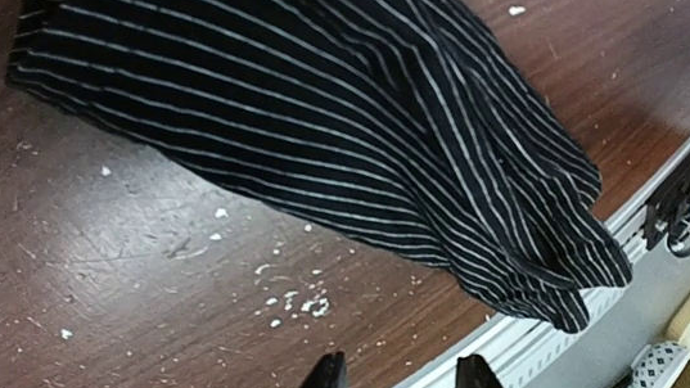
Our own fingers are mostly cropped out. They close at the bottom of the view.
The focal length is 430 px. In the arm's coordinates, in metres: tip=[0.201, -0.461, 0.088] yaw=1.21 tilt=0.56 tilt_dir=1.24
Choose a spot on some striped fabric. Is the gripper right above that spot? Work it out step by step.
Striped fabric: pixel (222, 13)
Going straight down, the gripper lands at: (291, 221)
Offset right in the picture: about -0.015 m
Offset up in the picture: about 0.078 m
Picture right, in the arm's axes = (cos(yaw), sin(yaw)) = (cos(1.21), sin(1.21)) = (0.353, 0.936)
Picture up, in the arm's axes = (-sin(yaw), cos(yaw)) = (-0.936, 0.353)
Move = offset right * picture right + offset up * picture up = -0.015 * (0.353, 0.936) + 0.078 * (-0.936, 0.353) = (-0.078, 0.013) m
New position = tip + move = (0.201, -0.461) + (-0.078, 0.013) = (0.123, -0.448) m
Distance to move = sqrt((-0.078)^2 + 0.013^2) = 0.079 m
Lined up (within 0.02 m)? 0.079 >= 0.02, so no
